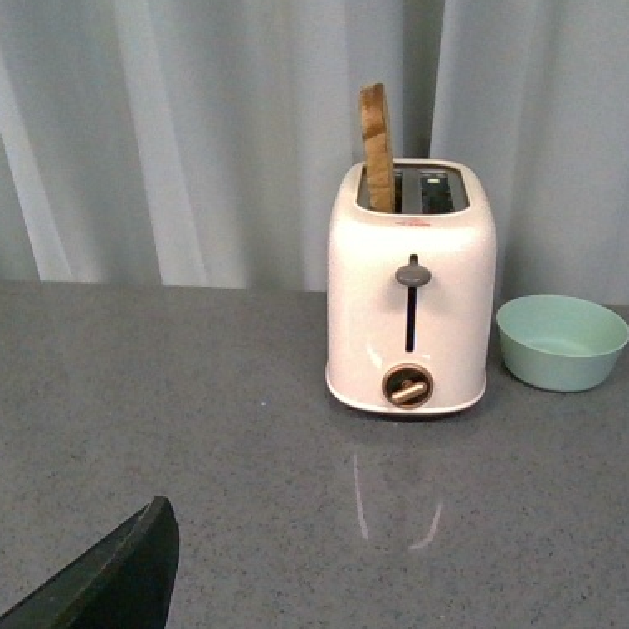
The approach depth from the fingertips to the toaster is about 13.8 in.
